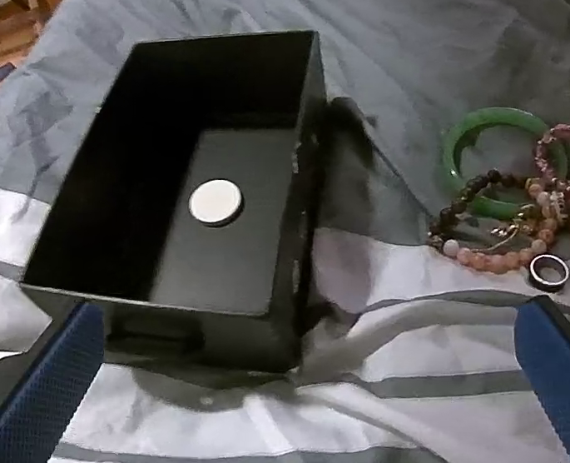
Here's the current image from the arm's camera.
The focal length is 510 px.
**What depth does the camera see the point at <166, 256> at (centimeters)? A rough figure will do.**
Roughly 29 centimeters.

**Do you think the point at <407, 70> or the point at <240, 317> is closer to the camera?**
The point at <240, 317>, I think.

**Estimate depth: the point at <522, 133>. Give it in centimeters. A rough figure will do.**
Its depth is about 28 centimeters.

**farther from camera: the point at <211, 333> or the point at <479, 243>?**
the point at <479, 243>

